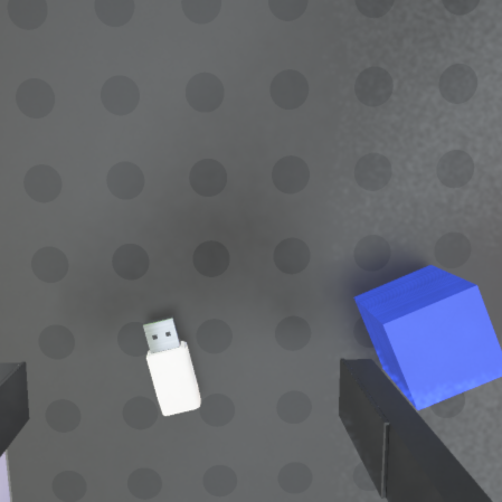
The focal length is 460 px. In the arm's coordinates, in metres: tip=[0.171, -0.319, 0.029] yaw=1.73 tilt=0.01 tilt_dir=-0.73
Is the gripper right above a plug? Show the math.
Plug: at (171, 367)
Going straight down, the gripper lands at: (191, 340)
Gap right in the image ≈ -0.007 m
Gap up in the image ≈ -0.008 m
Image right, in the arm's axes = (cos(yaw), sin(yaw)) = (cos(1.73), sin(1.73)) = (-0.159, 0.987)
Image up, in the arm's axes = (-sin(yaw), cos(yaw)) = (-0.987, -0.159)
Move = gap right × image right + gap up × image up = -0.007 × (-0.159, 0.987) + (-0.008) × (-0.987, -0.159) = (0.009, -0.006) m
New position = tip + move = (0.171, -0.319) + (0.009, -0.006) = (0.180, -0.325) m
Length of the move = √(0.009² + (-0.006)²) = 0.011 m
Lined up (within 0.02 m)? 0.011 < 0.02, so yes
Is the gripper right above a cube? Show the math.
Cube: at (432, 334)
Going straight down, the gripper lands at: (191, 340)
Gap right in the image ≈ 0.081 m
Gap up in the image ≈ 0.014 m
Image right, in the arm's axes = (cos(yaw), sin(yaw)) = (cos(1.73), sin(1.73)) = (-0.159, 0.987)
Image up, in the arm's axes = (-sin(yaw), cos(yaw)) = (-0.987, -0.159)
Move = gap right × image right + gap up × image up = 0.081 × (-0.159, 0.987) + 0.014 × (-0.987, -0.159) = (-0.027, 0.078) m
New position = tip + move = (0.171, -0.319) + (-0.027, 0.078) = (0.144, -0.241) m
Length of the move = √((-0.027)² + 0.078²) = 0.083 m
Lined up (within 0.02 m)? 0.083 ≥ 0.02, so no
